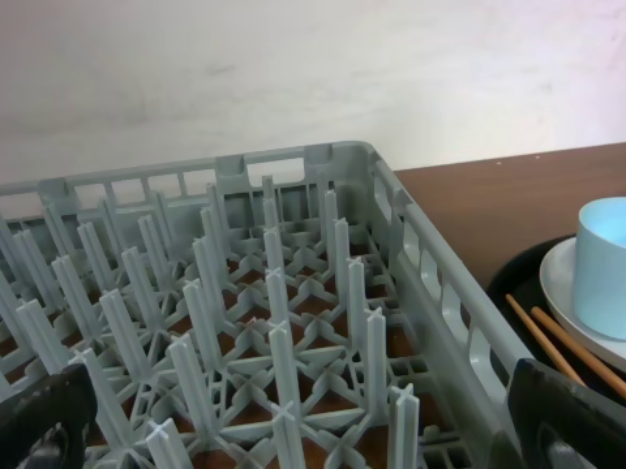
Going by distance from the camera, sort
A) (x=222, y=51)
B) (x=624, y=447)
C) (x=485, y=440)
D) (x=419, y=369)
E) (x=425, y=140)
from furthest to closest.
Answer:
(x=425, y=140), (x=222, y=51), (x=419, y=369), (x=485, y=440), (x=624, y=447)

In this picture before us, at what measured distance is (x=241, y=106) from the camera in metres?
0.579

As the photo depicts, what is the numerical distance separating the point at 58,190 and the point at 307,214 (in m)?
0.269

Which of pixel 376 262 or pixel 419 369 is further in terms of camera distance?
pixel 376 262

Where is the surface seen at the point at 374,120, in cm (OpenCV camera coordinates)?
(8.8, -16.3, 60.7)

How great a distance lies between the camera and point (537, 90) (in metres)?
0.612

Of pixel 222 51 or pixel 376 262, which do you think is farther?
pixel 222 51

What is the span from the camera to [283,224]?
0.478 metres

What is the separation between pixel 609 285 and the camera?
0.294 meters

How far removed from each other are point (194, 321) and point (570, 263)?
12.88 inches

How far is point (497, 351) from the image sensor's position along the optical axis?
0.656 ft

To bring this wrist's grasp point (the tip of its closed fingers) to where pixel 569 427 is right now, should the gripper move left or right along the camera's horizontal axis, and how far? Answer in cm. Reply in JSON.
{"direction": "right", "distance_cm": 4.8}

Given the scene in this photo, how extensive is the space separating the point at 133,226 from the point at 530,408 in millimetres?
455

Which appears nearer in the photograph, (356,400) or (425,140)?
(356,400)

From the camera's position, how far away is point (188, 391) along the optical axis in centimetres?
24.5

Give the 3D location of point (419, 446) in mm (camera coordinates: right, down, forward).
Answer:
(63, 125, 250)

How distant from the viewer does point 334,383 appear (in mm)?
291

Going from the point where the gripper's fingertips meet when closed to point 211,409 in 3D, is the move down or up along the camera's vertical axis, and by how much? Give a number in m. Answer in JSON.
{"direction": "down", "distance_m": 0.076}

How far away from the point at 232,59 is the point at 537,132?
1.511 ft

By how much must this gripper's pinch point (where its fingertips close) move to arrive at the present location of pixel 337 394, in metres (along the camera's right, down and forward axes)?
(0.019, 0.075, 0.193)

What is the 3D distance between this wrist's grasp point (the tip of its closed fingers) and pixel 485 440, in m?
0.172

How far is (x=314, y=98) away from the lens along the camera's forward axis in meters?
0.584

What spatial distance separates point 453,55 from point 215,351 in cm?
49.5

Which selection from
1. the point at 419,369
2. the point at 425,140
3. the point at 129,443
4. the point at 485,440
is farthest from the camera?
the point at 425,140

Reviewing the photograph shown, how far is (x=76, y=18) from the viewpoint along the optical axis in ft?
1.682

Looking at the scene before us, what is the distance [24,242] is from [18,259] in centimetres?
4.8

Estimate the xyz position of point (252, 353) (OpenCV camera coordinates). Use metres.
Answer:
(-0.048, 0.093, 0.330)
